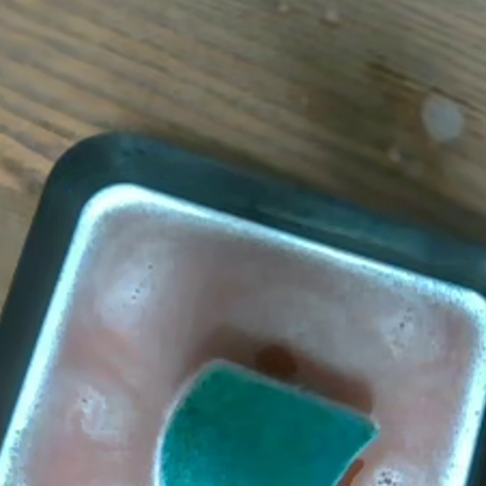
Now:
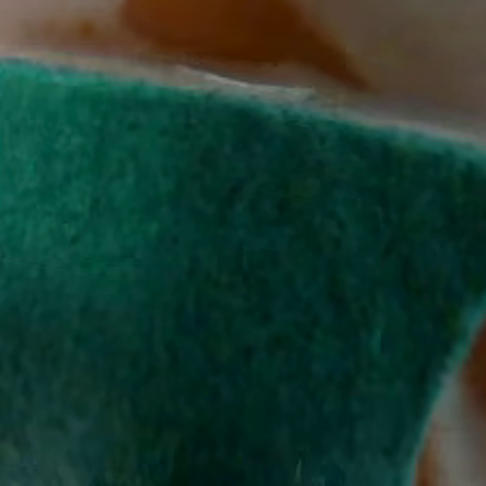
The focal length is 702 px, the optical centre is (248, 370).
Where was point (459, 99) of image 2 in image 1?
[350, 397]
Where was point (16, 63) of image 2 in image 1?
[217, 368]
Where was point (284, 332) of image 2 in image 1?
[287, 460]
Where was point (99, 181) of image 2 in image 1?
[239, 408]
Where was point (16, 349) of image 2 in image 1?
[204, 453]
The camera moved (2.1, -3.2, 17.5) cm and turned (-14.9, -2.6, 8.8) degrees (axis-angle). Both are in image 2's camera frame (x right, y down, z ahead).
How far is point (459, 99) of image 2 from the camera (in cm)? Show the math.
Same point in image 1: (350, 397)
Lens distortion: small
Corrected for the turn = (350, 397) rotated by (14.9, 2.6, -8.8) degrees = (375, 193)
Parallax in y = 193 - 99 = 94 px
Pixels from centre = 193 - 370 = -177 px
Depth = (focal length · move down - pixels from centre · move ahead) / parallax = (702 · (-3.2) - (-177) · 17.5) / 94 = (-2246.4 - (-3097.5)) / 94 = 851.1 / 94 = 9.1 cm
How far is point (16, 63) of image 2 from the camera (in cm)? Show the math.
Same point in image 1: (217, 368)
Lens distortion: small
Corrected for the turn = (217, 368) rotated by (14.9, 2.6, -8.8) degrees = (234, 184)
Parallax in x = 234 - 16 = 218 px
Pixels from centre = 234 - 248 = -14 px
Depth = (focal length · move right - pixels from centre · move ahead) / parallax = (702 · 2.1 - (-14) · 17.5) / 218 = (1474.2 - (-245)) / 218 = 1719.2 / 218 = 7.9 cm
